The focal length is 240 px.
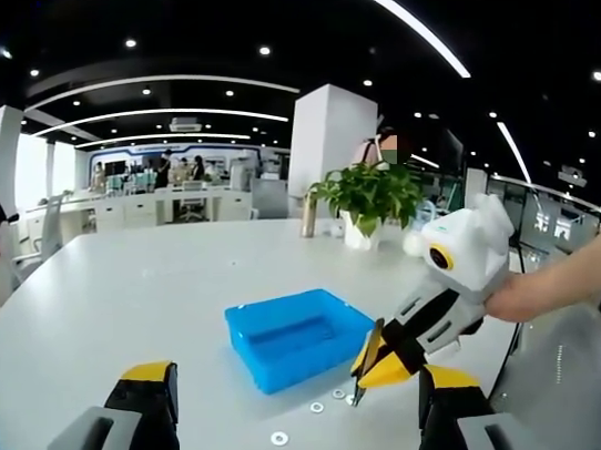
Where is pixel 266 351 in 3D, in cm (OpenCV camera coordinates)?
(-4.6, 16.9, 27.8)

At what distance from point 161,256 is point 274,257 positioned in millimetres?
338

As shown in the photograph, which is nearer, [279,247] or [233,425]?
[233,425]

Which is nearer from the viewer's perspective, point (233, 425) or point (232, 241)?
point (233, 425)

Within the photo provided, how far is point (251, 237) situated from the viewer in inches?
33.94

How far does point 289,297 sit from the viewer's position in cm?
33.7

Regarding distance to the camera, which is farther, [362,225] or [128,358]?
[362,225]

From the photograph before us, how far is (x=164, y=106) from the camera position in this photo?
3688mm

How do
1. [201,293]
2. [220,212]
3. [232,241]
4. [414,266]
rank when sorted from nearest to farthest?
[201,293] < [414,266] < [232,241] < [220,212]

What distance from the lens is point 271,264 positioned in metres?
0.613

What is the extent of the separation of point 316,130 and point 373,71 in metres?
1.182

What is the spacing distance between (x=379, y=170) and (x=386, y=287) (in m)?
0.417

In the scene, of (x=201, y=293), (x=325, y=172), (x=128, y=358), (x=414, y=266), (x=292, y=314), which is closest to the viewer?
(x=128, y=358)

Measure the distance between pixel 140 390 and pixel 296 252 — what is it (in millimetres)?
677

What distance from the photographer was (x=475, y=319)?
14.3cm

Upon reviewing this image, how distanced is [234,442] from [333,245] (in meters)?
0.735

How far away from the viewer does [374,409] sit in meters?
0.189

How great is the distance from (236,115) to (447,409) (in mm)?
5452

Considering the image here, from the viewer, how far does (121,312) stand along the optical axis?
0.309m

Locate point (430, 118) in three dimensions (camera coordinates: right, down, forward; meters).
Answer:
(2.269, -1.968, 3.384)

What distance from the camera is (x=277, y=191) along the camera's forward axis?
2.830m

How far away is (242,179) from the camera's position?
322.5cm

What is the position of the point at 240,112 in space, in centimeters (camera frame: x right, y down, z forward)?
(-125.3, -240.3, 443.0)
